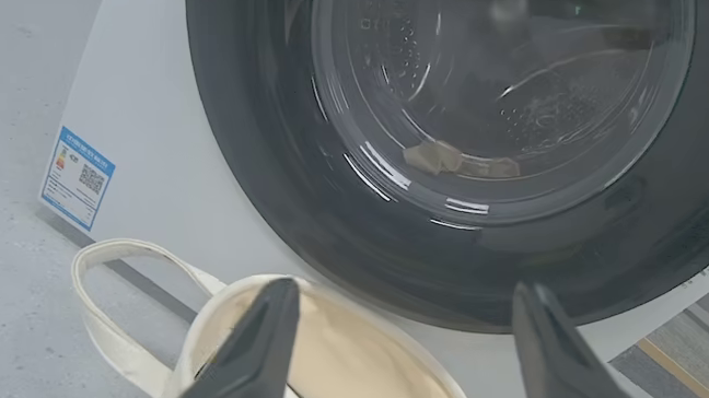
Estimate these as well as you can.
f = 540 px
Query: Give the depth of the clothes at (455, 162) relative to the camera. (in metres) Just the number.
Result: 0.515
Query: Give the depth of the spot at pixel (477, 142) relative to the camera. (in metres) Just the number.
Result: 0.503
Query: Give the depth of the spot at pixel (9, 370) relative to the camera. (in metres) Just the number.
Result: 0.547
Query: Give the depth of the spot at pixel (506, 19) relative to the camera. (in metres) Just the number.
Result: 0.453
Query: Give the depth of the spot at pixel (209, 60) relative to the camera. (in metres) Just the number.
Result: 0.477
Query: Give the depth of the spot at pixel (562, 173) relative to the camera. (in metres) Just the number.
Result: 0.465
Query: Is the spot at pixel (45, 304) out past 0.47 m from the camera?
Result: Yes
Query: Where along the depth axis is the spot at pixel (693, 74), counting from the camera, in metres? Just the number.
Result: 0.376
